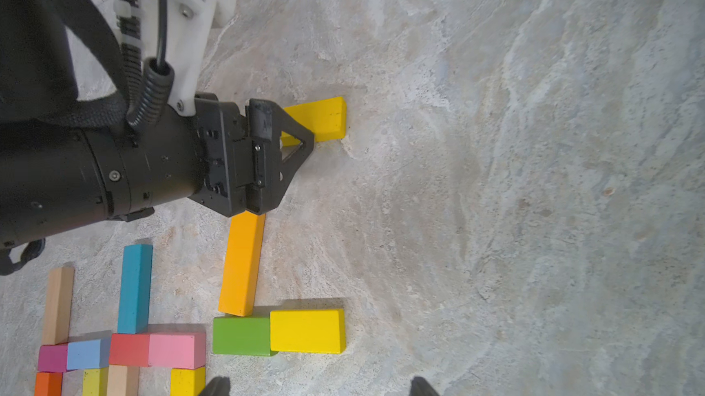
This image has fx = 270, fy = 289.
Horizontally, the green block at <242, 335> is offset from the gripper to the left.
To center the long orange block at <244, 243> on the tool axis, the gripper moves 6.7 cm to the left and 3.4 cm down.
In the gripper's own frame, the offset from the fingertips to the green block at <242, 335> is 6.5 cm to the left, 9.4 cm down and 11.2 cm forward.
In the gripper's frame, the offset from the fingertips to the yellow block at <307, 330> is 0.8 cm to the left, 7.4 cm down and 9.8 cm forward.
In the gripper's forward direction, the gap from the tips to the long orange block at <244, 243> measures 15.8 cm.
